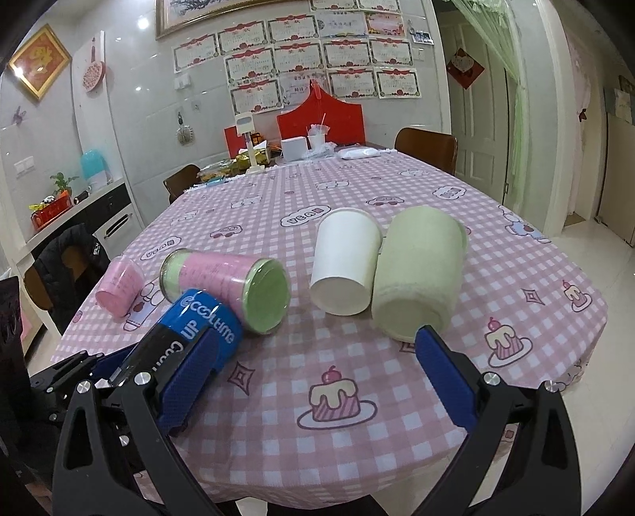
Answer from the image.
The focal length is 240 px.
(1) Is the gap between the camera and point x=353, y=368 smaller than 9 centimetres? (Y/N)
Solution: N.
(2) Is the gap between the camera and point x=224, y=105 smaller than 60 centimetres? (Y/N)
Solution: N.
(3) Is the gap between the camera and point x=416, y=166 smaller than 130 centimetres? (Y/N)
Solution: Y.
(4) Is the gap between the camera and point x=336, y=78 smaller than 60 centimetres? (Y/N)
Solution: N.
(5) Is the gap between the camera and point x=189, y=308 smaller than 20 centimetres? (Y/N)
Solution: Y.
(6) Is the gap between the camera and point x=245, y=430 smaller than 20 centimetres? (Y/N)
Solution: Y.
